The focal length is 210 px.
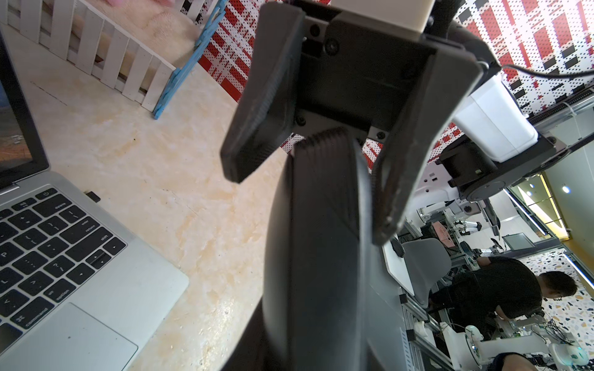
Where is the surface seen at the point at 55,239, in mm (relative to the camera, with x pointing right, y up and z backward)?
(-262, -57, -223)

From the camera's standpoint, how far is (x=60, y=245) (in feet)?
0.734

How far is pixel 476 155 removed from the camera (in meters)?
0.344

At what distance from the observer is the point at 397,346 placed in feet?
1.965

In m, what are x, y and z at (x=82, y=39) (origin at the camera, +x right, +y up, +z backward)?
(-0.318, 0.197, -0.304)

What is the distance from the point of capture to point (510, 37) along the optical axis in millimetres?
486

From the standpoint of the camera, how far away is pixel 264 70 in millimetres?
88

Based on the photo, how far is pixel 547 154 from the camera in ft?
0.933

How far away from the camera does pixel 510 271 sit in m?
1.971

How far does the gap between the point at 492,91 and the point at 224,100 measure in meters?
0.548

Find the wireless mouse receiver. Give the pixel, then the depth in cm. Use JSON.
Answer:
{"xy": [92, 195], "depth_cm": 26.5}

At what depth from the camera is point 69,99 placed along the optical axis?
0.302 meters

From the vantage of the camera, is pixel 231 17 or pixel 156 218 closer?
pixel 156 218

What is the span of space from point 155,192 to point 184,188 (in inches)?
1.81

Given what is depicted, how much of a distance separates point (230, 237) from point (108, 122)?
0.258m

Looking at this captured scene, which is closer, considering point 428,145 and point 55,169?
point 428,145

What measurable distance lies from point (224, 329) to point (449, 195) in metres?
0.421

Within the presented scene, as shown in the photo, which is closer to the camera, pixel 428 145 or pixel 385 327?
pixel 428 145
